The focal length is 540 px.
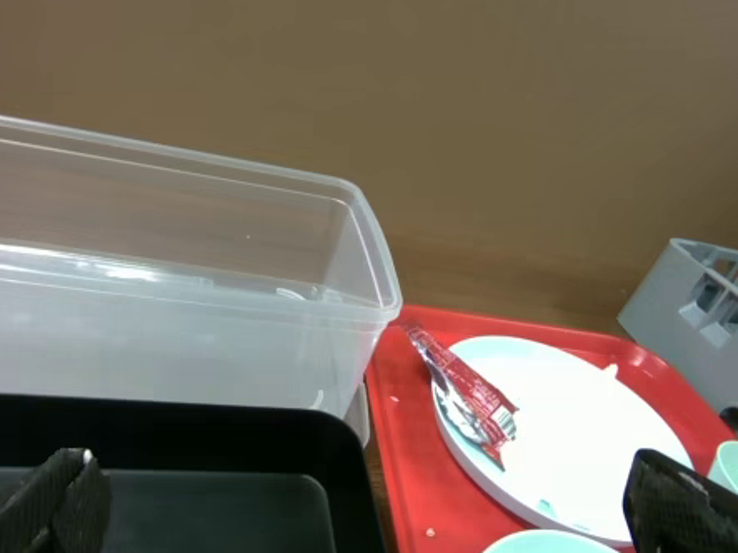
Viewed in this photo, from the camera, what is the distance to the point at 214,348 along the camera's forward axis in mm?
275

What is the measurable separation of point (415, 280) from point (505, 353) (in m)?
0.142

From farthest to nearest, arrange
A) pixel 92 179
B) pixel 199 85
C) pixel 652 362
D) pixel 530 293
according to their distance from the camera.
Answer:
pixel 530 293, pixel 199 85, pixel 652 362, pixel 92 179

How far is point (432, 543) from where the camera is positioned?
0.285m

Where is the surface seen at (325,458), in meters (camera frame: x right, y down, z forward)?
(-0.024, 0.101, 0.297)

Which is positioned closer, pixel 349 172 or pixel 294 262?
pixel 294 262

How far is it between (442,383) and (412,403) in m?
0.025

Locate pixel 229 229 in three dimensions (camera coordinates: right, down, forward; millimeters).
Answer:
(-111, -38, 431)

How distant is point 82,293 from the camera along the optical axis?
242 millimetres

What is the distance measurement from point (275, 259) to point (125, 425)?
20.6cm

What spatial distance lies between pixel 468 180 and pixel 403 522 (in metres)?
0.433

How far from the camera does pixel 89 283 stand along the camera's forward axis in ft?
0.783

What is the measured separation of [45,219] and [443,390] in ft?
1.068

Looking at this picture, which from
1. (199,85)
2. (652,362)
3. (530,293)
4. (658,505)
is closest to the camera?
(658,505)

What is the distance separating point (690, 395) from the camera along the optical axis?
46.4 centimetres

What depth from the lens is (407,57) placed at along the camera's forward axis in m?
0.555

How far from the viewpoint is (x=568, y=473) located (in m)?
0.355

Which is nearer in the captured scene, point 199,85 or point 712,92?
point 199,85

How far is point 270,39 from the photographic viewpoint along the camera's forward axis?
0.527m

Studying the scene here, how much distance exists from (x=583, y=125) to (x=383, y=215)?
0.250 meters

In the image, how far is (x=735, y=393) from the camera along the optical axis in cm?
44.6

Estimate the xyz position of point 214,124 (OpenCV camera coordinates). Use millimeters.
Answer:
(-160, -157, 560)

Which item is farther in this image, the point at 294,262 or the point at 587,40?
the point at 587,40
